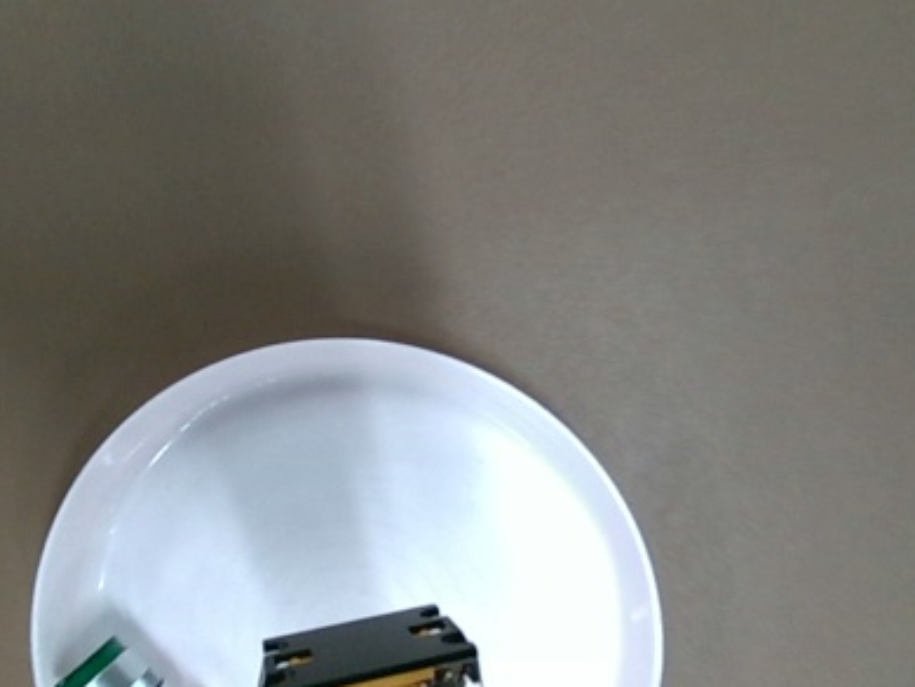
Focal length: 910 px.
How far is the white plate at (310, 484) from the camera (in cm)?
26.3
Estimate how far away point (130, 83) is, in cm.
25.5
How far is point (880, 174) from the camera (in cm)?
26.1
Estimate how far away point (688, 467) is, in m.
0.27
